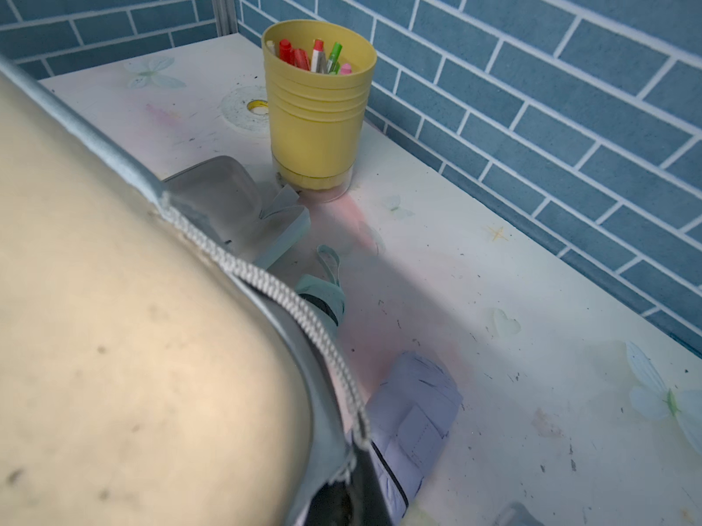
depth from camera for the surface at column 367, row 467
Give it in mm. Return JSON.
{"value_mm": 73}
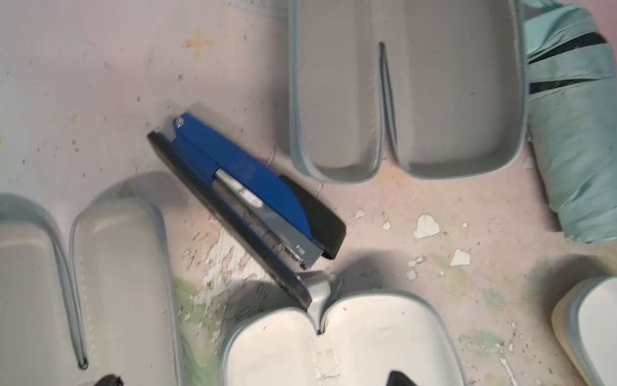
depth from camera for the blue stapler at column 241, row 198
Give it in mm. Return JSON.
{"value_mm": 219}
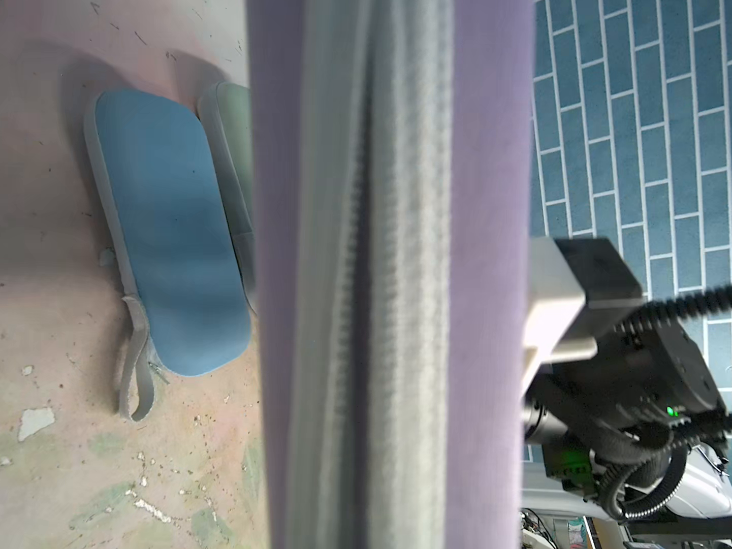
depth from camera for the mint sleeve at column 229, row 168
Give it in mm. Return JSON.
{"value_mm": 286}
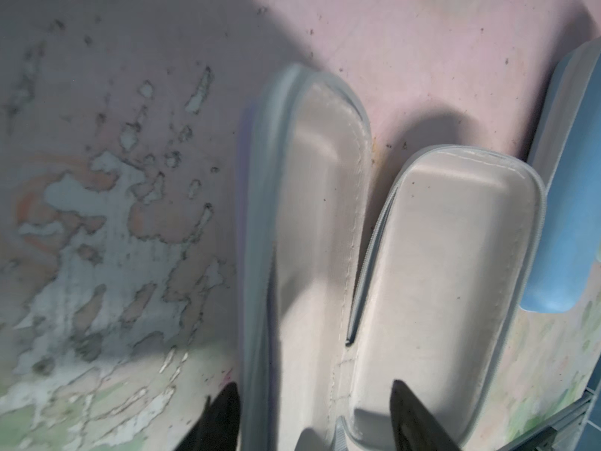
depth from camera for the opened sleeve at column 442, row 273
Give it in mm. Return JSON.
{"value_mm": 140}
